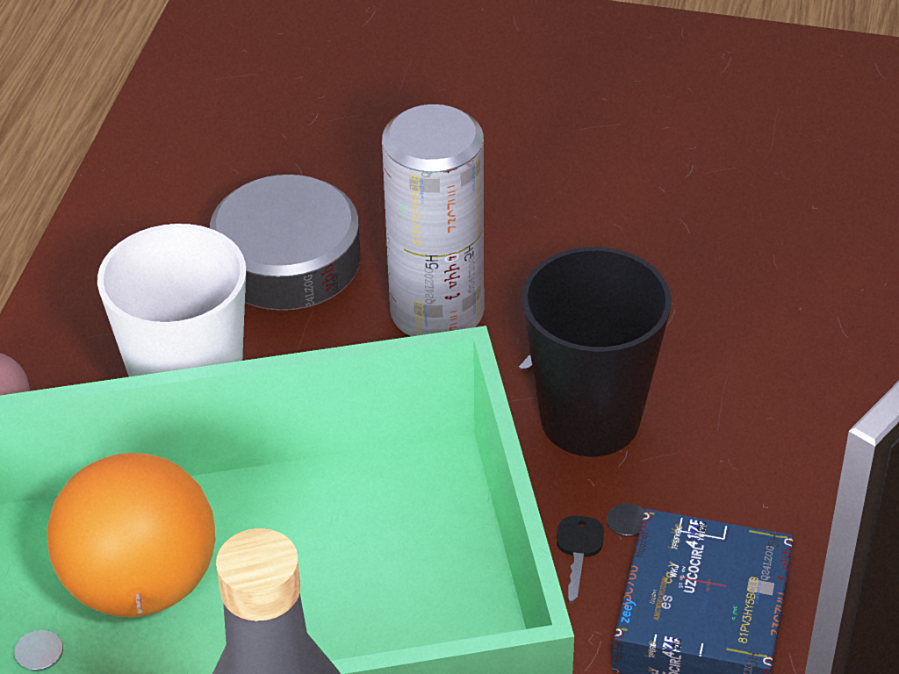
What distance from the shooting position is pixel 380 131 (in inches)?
51.57

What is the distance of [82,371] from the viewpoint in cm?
116.9

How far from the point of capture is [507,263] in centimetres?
122.5

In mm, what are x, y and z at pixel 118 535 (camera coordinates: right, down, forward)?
(-155, 93, 991)

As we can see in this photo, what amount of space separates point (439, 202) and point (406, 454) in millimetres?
135

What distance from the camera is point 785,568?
103.1 cm

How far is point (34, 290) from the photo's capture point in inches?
47.80

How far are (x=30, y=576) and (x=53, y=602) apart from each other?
2.2 centimetres

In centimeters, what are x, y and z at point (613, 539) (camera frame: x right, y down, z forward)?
(8.4, 10.3, 108.0)

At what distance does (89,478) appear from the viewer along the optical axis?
1.008 m

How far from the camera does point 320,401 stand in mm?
1088

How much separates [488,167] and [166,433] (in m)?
0.304

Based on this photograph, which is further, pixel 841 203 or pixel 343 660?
pixel 841 203

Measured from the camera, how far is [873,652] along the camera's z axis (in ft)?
2.083

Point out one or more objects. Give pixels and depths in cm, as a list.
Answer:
- can [435, 219]: 110.9 cm

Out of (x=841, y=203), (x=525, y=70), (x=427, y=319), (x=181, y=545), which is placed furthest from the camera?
(x=525, y=70)

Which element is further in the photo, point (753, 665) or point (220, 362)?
point (220, 362)

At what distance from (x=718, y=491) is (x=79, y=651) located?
336mm
